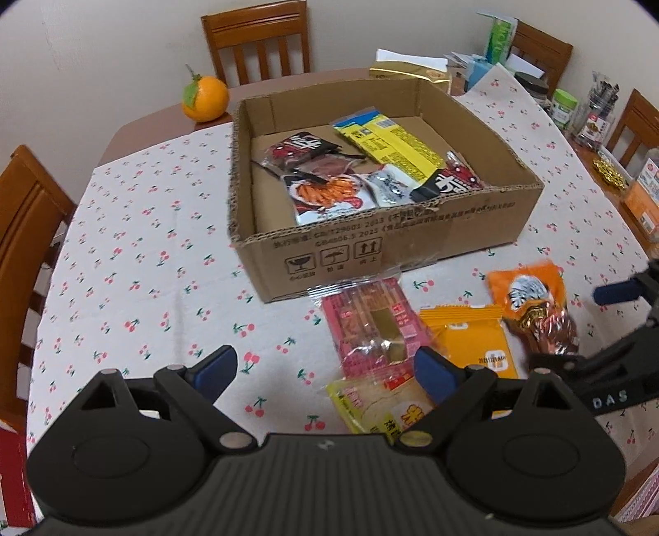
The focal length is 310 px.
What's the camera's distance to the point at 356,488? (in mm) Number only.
46
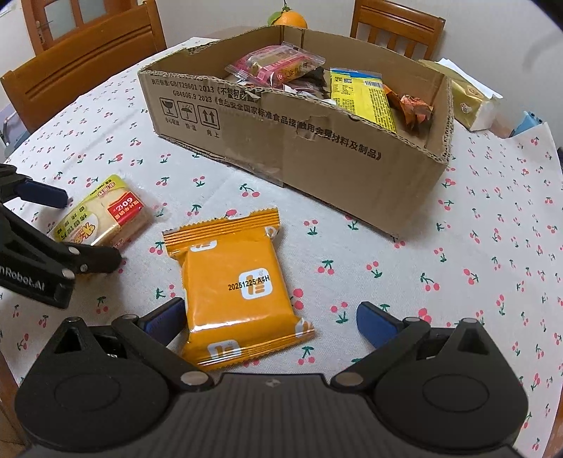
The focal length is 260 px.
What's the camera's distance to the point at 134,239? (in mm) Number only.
177
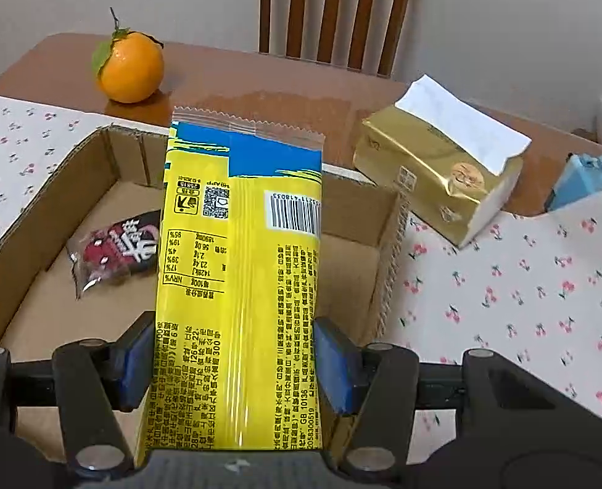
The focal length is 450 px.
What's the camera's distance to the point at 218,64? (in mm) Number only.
543
